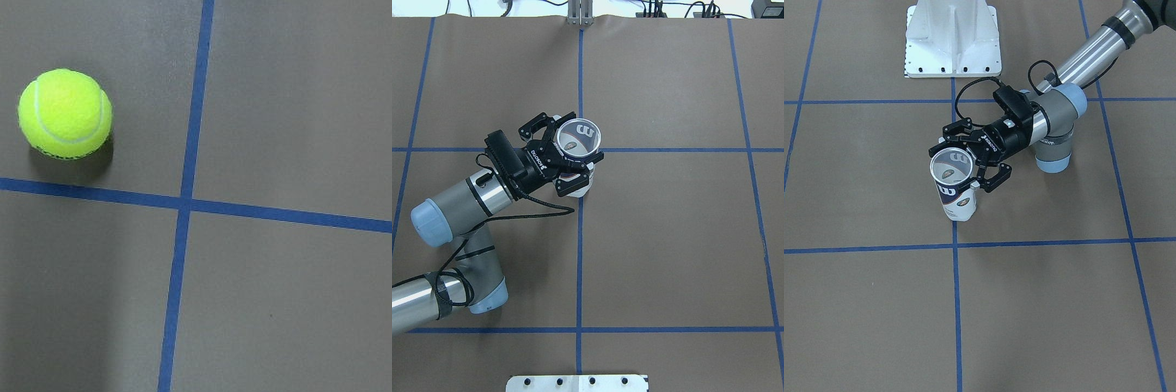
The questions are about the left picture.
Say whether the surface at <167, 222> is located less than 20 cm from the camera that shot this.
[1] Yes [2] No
[2]

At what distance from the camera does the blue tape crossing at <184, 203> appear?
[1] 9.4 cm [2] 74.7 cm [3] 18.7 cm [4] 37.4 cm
[4]

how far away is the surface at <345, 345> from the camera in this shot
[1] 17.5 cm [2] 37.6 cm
[2]

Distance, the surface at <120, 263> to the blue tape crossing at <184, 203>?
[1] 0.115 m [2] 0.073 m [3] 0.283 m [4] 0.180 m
[2]

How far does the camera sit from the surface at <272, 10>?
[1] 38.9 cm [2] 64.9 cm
[1]

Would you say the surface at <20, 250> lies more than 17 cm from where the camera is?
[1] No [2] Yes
[2]

